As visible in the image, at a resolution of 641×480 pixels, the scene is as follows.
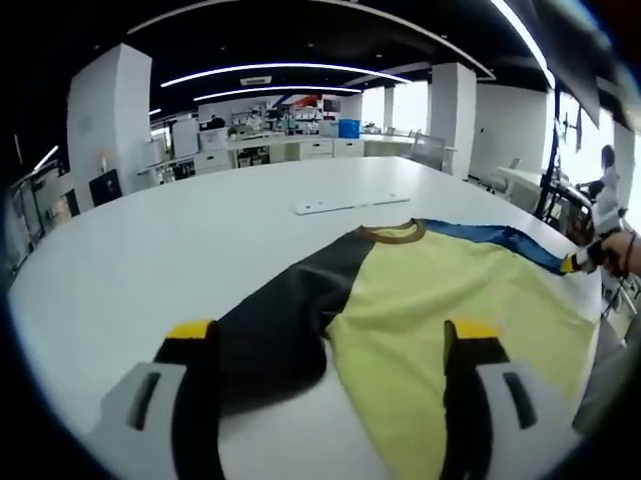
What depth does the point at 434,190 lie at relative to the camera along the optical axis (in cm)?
60.2

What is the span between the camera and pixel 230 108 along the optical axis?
198.23 inches

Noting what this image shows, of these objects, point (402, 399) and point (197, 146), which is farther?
point (197, 146)

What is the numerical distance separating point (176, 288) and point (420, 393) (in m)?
0.32

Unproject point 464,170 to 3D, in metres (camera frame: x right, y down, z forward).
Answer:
(2.898, -1.412, 3.710)

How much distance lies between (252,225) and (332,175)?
15.80 inches

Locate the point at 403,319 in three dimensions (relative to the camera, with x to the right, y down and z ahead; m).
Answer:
(0.078, 0.087, 0.200)

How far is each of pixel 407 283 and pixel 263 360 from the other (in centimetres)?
18.8

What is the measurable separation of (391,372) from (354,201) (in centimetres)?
40.4

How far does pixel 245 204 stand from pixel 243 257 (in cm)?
23.4

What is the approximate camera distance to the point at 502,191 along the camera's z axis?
2.11 meters

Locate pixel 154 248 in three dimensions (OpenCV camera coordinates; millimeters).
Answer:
(-356, 25, 324)

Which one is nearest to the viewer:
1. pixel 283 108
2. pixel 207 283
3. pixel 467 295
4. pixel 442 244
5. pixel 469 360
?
pixel 469 360

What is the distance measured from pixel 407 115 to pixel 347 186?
558.5 centimetres

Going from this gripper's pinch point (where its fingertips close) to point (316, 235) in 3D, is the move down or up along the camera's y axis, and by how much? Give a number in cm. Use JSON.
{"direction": "up", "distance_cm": 5.2}

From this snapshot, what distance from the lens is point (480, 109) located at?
320.3 centimetres

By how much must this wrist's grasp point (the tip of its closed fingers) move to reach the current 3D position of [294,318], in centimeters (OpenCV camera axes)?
(-3.2, 3.2, 7.6)

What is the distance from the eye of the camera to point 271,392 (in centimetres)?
13.7

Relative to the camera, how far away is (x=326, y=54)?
11.538 ft

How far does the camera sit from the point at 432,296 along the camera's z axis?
22.5 cm

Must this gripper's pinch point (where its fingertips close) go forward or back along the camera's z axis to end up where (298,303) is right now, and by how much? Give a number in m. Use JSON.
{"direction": "forward", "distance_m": 0.094}

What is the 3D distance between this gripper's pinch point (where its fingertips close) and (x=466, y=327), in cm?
8.3

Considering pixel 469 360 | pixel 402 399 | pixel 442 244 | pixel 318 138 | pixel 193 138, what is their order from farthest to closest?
pixel 318 138
pixel 193 138
pixel 442 244
pixel 402 399
pixel 469 360

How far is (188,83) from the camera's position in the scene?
3.32 metres

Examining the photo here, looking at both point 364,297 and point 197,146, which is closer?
point 364,297

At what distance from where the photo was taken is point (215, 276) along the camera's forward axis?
0.871 ft

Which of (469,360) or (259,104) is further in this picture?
(259,104)
